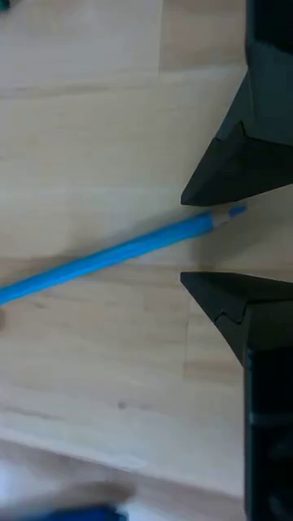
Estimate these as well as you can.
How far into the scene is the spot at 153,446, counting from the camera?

12.2 centimeters

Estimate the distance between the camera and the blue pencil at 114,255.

11.6 centimeters

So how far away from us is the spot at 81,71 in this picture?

12.4 centimeters

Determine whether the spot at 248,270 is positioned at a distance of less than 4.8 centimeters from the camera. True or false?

false

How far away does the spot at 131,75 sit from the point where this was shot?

11.8 centimeters

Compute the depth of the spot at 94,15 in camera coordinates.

12.1 centimeters

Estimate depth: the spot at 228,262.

11.2 centimeters

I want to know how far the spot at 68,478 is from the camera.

13.2 centimeters

